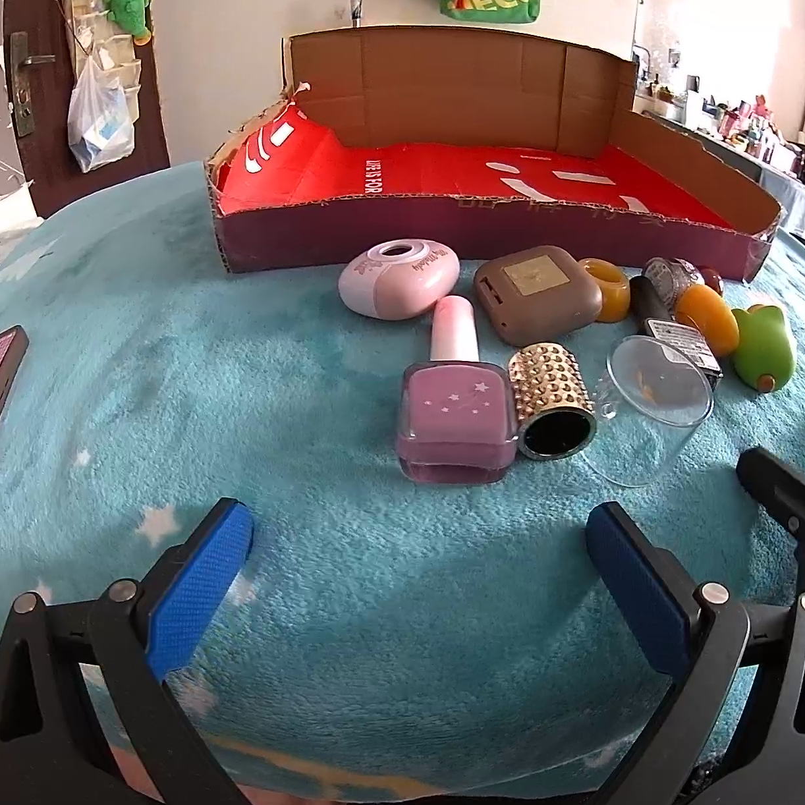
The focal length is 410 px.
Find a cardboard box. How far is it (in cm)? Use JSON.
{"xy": [484, 142], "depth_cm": 38.0}
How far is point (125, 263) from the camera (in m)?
0.220
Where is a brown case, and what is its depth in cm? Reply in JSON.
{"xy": [535, 294], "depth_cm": 15.8}
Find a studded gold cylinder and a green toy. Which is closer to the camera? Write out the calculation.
Studded gold cylinder: pixel (553, 406), depth ≈ 11.3 cm
Green toy: pixel (762, 323), depth ≈ 14.1 cm
Comparison: 11.3 < 14.1
Answer: studded gold cylinder
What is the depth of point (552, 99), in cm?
34.1
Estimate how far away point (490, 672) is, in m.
0.081
